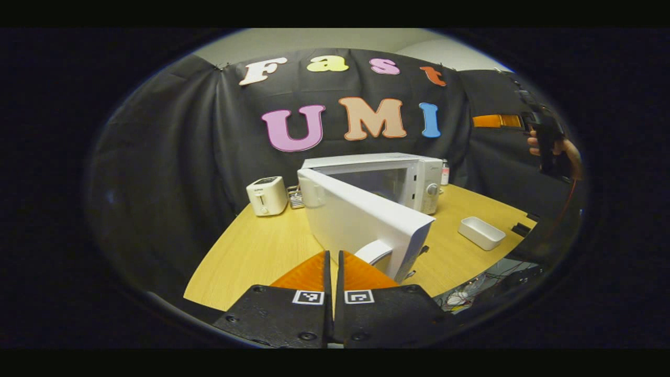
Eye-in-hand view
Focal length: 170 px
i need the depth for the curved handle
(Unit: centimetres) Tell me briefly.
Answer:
Around 15cm.
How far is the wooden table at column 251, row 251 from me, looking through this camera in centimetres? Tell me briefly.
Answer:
39cm.
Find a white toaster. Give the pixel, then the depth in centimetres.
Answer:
column 267, row 195, 59cm
